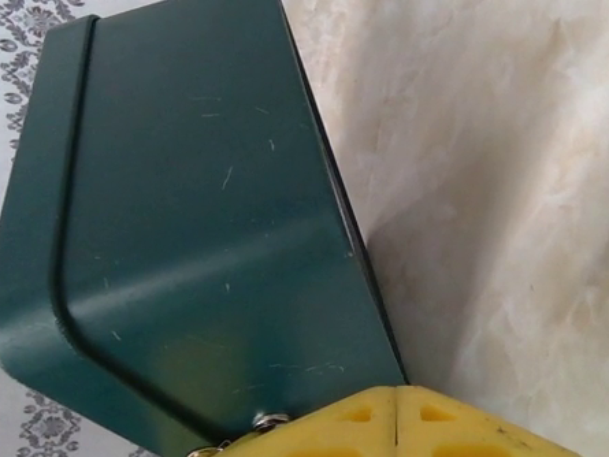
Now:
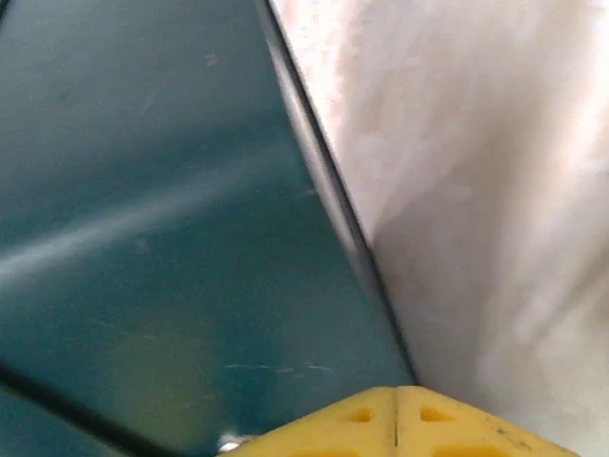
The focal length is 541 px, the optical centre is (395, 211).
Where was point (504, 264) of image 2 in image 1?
[481, 275]
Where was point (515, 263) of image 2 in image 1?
[490, 274]
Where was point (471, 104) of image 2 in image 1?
[458, 138]
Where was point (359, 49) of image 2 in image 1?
[358, 75]
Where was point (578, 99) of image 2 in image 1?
[543, 145]
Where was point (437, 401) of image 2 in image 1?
on the gripper
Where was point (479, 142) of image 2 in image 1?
[464, 171]
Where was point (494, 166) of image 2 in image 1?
[476, 192]
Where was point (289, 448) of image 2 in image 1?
on the gripper
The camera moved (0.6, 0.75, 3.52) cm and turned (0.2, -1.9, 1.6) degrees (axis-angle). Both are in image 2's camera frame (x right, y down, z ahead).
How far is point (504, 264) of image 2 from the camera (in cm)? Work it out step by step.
Match in image 1: (481, 275)
Lens distortion: small
With the camera's turn undone = (481, 275) rotated by (-0.2, 1.9, -1.6) degrees = (501, 275)
Shift in y = 275 − 264 = 11 px
Pixels from centre = 275 − 211 = 64 px
Depth = (focal length × move down − pixels from centre × move ahead) / shift = (541 × 0.75 − 64 × 3.52) / 11 = (405.75 − 225.28) / 11 = 180.47 / 11 = 16.4 cm
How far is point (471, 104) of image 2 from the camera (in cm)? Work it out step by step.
Match in image 1: (458, 138)
Lens distortion: small
With the camera's turn undone = (458, 138) rotated by (-0.2, 1.9, -1.6) degrees = (474, 138)
Shift in y = 138 − 104 = 34 px
Pixels from centre = 138 − 211 = -73 px
Depth = (focal length × move down − pixels from centre × move ahead) / shift = (541 × 0.75 − (-73) × 3.52) / 34 = (405.75 − (-256.96)) / 34 = 662.71 / 34 = 19.5 cm
